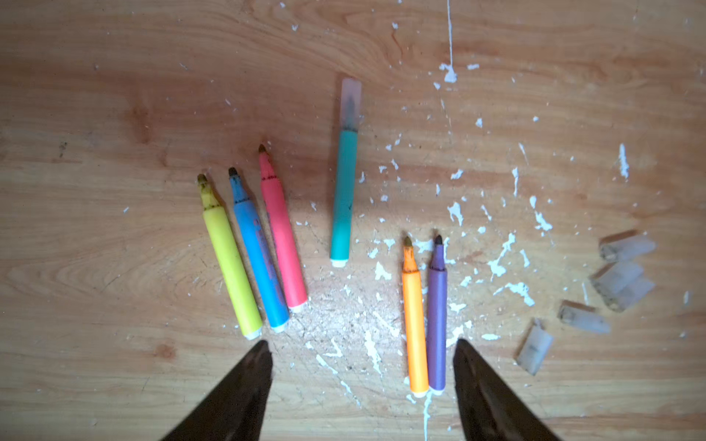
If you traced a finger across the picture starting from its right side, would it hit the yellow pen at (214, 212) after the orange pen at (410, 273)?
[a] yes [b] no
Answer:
a
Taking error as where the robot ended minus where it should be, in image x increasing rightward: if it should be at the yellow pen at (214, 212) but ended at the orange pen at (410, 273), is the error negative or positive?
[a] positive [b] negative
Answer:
a
